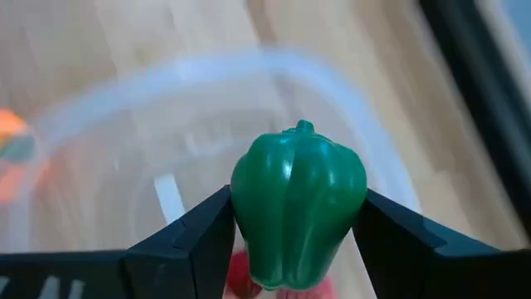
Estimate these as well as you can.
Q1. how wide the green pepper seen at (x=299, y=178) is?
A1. about 41 millimetres

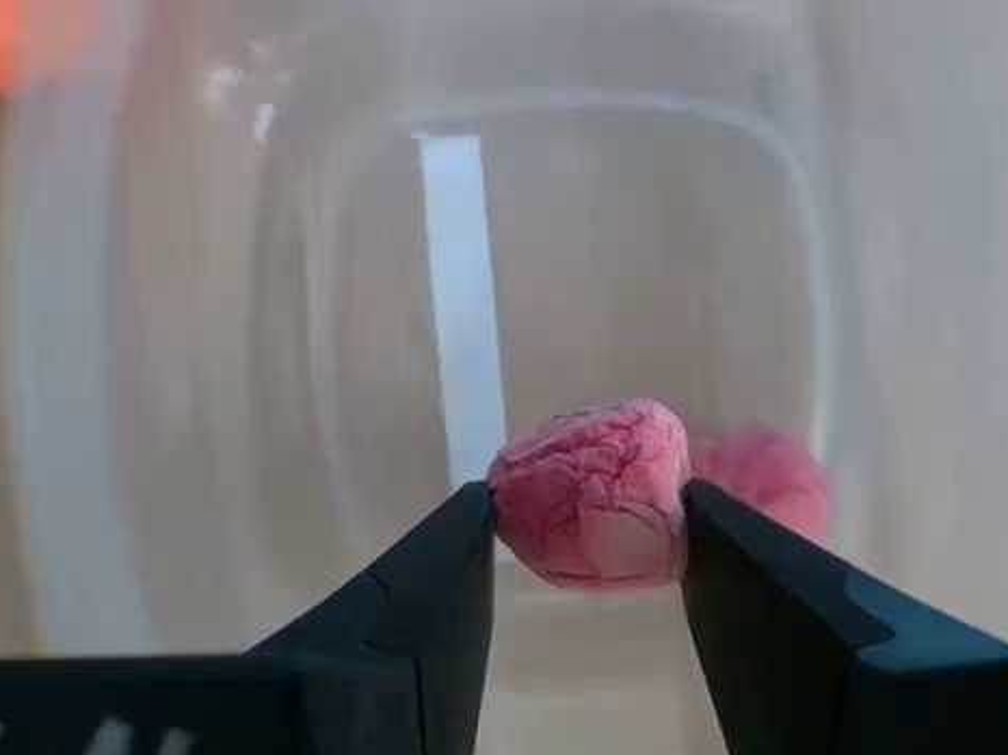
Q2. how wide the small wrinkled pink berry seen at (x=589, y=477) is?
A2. about 26 millimetres

